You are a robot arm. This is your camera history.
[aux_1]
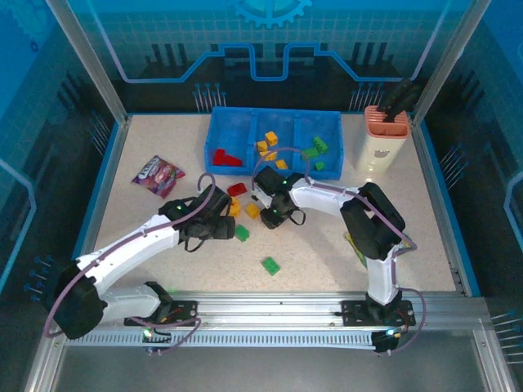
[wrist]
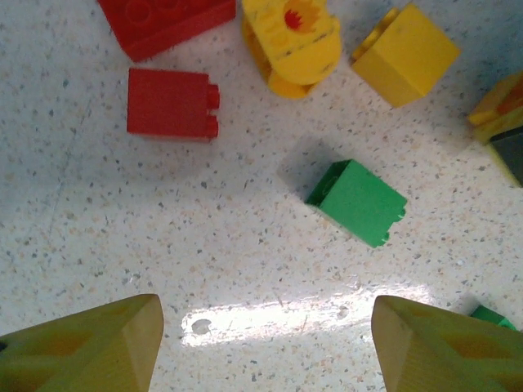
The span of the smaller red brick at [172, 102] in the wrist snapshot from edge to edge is 3.2 cm.
